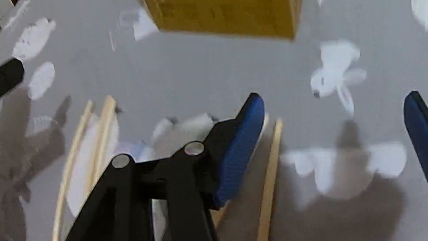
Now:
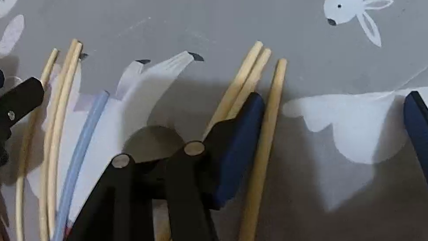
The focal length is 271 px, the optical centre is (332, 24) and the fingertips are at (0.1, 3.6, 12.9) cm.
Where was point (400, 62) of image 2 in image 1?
[369, 125]
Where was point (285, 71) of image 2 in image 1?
[281, 128]
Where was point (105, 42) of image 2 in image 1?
[136, 102]
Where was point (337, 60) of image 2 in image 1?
[319, 123]
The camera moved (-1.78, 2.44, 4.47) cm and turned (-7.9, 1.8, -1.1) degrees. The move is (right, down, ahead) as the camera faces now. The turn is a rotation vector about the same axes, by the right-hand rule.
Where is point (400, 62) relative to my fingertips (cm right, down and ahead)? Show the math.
Same point in image 1: (369, 125)
Lens distortion: small
Corrected for the turn = (369, 125) rotated by (7.9, -1.8, 1.1) degrees = (358, 85)
Shift in x = 358 − 400 = -42 px
Pixels from centre = 358 − 332 = 26 px
Depth = (focal length × move right − pixels from centre × move ahead) / shift = (271 × (-1.78) − 26 × 4.47) / (-42) = (-482.38 − 116.22) / (-42) = -598.6 / (-42) = 14.3 cm
Right of the camera = (x − centre x) × depth / focal length = (400 − 332) × 14.3 / 271 = 3.6 cm
Down from the camera = (y − centre y) × depth / focal length = (62 − 24) × 14.3 / 271 = 2.0 cm
From the fingertips = (right, down, depth) − fingertips = (3.6, 2.0, 14.3) − (0.1, 3.6, 12.9) = (3.5, -1.6, 1.4) cm
Is that point where the fingertips would close? no
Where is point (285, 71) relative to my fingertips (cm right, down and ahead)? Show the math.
Same point in image 1: (281, 128)
Lens distortion: too large to triangulate
Depth ≈ 13.2 cm
Right of the camera = (x − centre x) × depth / focal length = (285 − 332) × 13.2 / 271 = -2.3 cm
Down from the camera = (y − centre y) × depth / focal length = (71 − 24) × 13.2 / 271 = 2.3 cm
From the fingertips = (right, down, depth) − fingertips = (-2.3, 2.3, 13.2) − (0.1, 3.6, 12.9) = (-2.4, -1.3, 0.3) cm
Is that point where the fingertips would close? maybe
